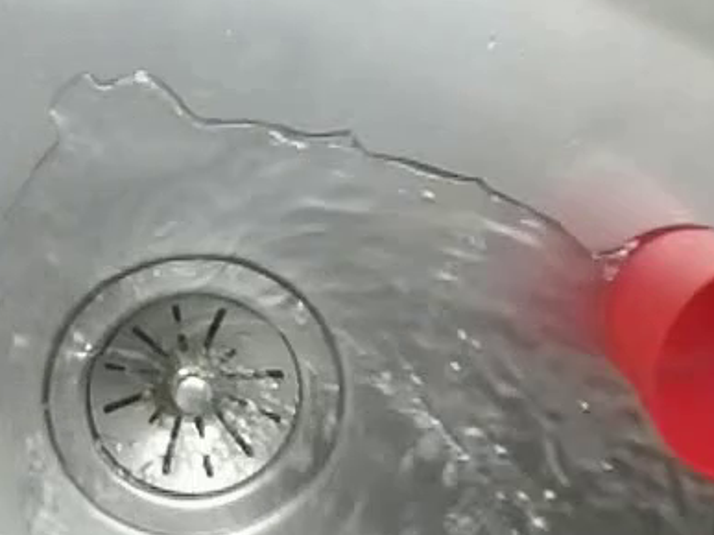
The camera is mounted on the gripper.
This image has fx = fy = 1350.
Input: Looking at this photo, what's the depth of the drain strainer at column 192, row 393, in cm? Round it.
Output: 51 cm.
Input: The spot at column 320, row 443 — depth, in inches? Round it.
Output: 21 in.
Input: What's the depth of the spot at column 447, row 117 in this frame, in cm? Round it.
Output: 50 cm.
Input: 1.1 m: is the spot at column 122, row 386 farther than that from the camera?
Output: No.
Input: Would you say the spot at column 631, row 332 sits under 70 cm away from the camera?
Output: Yes.
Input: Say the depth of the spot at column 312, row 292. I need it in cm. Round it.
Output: 51 cm.
